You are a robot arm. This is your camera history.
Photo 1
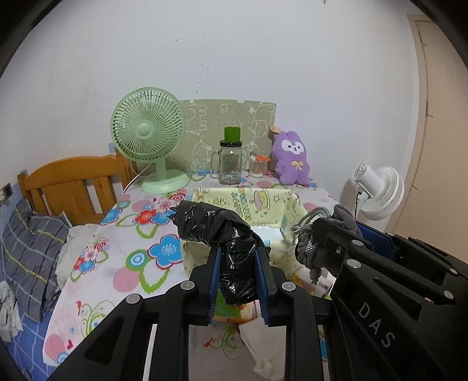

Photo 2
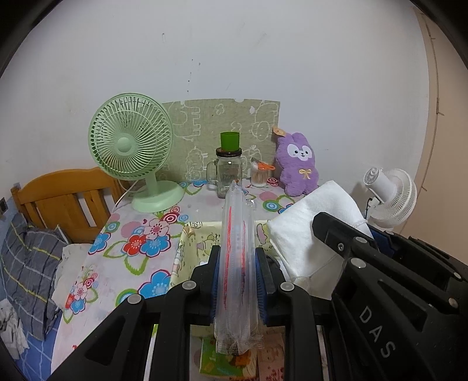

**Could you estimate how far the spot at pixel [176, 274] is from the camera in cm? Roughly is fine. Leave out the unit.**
20

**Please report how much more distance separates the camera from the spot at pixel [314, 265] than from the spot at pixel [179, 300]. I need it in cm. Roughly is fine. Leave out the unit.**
5

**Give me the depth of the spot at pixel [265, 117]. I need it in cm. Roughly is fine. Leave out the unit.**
55

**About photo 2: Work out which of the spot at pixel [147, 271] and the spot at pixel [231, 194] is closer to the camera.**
spot at pixel [231, 194]

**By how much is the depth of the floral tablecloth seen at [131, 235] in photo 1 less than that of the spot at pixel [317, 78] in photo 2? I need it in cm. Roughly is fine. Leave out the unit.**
12

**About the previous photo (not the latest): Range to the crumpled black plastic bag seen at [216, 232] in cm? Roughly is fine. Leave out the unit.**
12

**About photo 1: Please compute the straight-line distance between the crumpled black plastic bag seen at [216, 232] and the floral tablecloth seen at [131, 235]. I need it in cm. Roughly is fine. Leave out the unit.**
33

